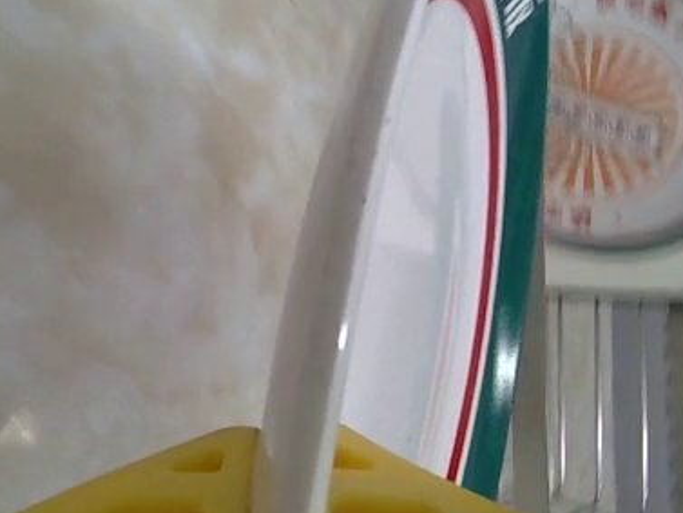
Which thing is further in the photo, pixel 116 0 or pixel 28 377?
pixel 116 0

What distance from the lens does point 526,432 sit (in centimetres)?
27.5

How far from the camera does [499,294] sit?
19.8cm

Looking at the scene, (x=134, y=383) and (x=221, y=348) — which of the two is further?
(x=221, y=348)

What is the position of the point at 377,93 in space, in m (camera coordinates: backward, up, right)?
(-0.068, 0.016, 0.003)

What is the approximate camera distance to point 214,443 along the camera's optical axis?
86 millimetres

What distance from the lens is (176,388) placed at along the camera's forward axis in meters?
0.273

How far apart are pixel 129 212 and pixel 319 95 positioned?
141 mm

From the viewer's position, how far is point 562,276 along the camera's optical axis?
18.74 inches

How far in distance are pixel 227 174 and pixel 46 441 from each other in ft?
0.426

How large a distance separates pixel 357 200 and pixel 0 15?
0.648 ft

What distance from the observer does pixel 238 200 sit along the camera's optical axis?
30.6 centimetres

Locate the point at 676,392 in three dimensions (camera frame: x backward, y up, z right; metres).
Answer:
(-0.547, -0.097, 0.239)

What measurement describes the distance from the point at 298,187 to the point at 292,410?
28.4cm

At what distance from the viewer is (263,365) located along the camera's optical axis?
31.6 centimetres

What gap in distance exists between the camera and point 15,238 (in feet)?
0.709

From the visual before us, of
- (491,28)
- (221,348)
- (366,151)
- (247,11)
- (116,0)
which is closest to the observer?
(366,151)
